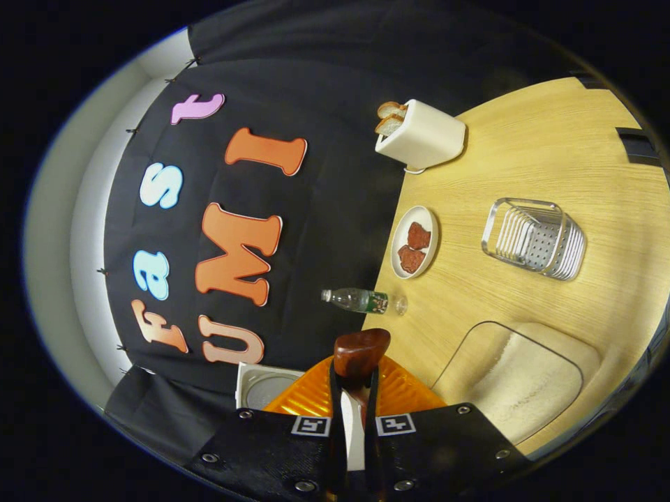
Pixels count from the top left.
> how far away is the spot at pixel (255, 277) from the camera in this shot
75.5 cm
> what depth is the spot at pixel (323, 178) at
70.3 cm
> Distance of the spot at pixel (456, 375) from the lens?
29.6 cm
> Which has more distance from the camera: the spot at pixel (276, 218) or the spot at pixel (421, 165)?
the spot at pixel (276, 218)
